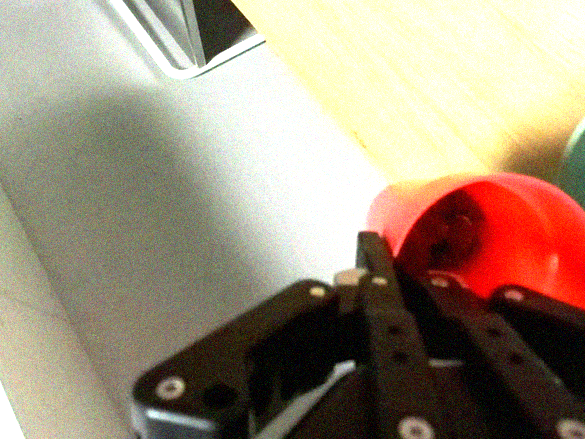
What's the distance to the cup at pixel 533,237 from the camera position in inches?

roughly 7.4 inches

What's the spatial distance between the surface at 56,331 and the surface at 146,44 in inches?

roughly 27.6 inches

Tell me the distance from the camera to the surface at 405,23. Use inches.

roughly 14.0 inches

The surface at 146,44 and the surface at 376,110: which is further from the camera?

the surface at 146,44

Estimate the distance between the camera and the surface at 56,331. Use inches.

roughly 30.9 inches

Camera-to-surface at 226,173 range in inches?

roughly 37.9 inches

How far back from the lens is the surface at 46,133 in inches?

roughly 41.3 inches

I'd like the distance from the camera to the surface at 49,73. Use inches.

roughly 43.6 inches

